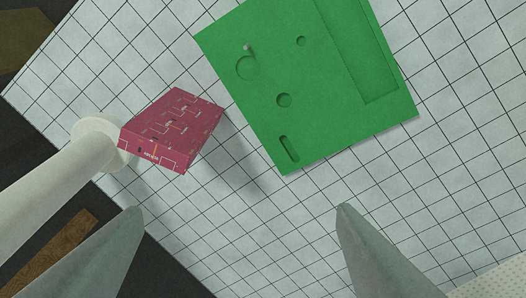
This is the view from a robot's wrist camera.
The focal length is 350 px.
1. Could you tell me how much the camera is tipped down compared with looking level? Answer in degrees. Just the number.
63
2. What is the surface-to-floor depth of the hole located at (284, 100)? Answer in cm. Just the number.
0.8
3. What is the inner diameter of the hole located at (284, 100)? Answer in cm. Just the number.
2.0
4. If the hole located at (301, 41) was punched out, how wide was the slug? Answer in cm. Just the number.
1.2
